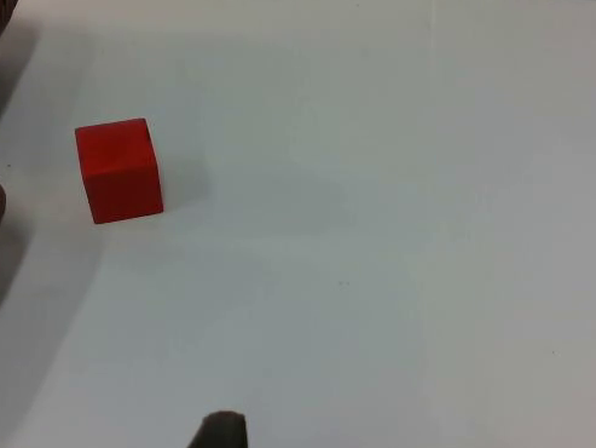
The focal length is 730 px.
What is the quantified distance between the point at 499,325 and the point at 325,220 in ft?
0.453

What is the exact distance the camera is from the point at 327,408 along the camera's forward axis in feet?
1.380

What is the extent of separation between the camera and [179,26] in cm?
68.3

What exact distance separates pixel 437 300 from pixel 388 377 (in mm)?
68

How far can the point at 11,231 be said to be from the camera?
50.7 centimetres

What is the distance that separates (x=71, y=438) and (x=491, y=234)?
30.6 cm

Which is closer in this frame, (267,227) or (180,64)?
(267,227)

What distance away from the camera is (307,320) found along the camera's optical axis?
18.25 inches

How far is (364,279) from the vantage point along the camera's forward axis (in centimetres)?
48.8

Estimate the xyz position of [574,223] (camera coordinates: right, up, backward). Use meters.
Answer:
(0.195, 0.000, -0.528)

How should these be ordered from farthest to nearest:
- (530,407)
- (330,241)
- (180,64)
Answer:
(180,64) → (330,241) → (530,407)

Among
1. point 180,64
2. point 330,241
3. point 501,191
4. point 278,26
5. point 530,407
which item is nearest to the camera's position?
point 530,407

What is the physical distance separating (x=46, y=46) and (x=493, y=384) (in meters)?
0.473

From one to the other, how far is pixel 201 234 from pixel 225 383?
0.121m

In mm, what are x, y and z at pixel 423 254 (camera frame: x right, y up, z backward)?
(86, -21, -503)

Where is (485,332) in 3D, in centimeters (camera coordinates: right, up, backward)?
(11.7, -6.8, -46.1)

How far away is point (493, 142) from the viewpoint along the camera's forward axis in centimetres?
58.5

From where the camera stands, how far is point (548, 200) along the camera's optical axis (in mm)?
543

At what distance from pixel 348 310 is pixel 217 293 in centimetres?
8.6

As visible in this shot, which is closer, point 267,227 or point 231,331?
point 231,331

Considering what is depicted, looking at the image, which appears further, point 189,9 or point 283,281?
point 189,9

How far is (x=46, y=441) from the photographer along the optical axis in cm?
40.2

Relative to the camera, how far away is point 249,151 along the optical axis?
0.570 m
